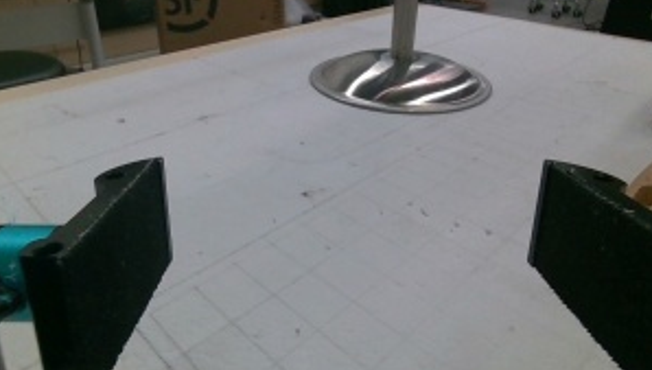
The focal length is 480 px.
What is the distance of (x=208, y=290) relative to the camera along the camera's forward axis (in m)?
0.188

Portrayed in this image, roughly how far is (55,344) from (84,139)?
262mm

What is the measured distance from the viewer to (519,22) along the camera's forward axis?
60.1 centimetres

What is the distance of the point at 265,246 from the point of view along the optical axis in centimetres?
21.2

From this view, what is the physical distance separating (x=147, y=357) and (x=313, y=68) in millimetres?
302

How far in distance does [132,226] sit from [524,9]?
158.30 inches

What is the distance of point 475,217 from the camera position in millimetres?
236

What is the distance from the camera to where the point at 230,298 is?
0.185 meters

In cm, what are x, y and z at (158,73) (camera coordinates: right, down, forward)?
(-14.7, -9.8, 40.7)

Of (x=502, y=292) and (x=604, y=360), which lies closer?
(x=604, y=360)

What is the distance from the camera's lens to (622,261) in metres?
0.080

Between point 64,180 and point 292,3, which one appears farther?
point 292,3

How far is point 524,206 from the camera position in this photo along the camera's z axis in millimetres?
245

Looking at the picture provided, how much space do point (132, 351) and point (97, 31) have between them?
75.74 inches

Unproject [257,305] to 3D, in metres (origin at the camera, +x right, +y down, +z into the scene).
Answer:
(-0.026, 0.046, 0.182)

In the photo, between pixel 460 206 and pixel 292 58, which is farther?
pixel 292 58

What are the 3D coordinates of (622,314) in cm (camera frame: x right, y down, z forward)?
(4.9, 2.1, 8.1)

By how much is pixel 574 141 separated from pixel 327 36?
0.983 ft

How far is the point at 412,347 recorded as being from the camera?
16.9cm

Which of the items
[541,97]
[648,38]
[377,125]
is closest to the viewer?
[377,125]

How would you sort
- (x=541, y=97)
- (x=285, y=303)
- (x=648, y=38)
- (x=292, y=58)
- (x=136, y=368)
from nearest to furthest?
(x=136, y=368) < (x=285, y=303) < (x=541, y=97) < (x=292, y=58) < (x=648, y=38)

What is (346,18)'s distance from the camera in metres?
0.607

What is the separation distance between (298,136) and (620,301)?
239 millimetres
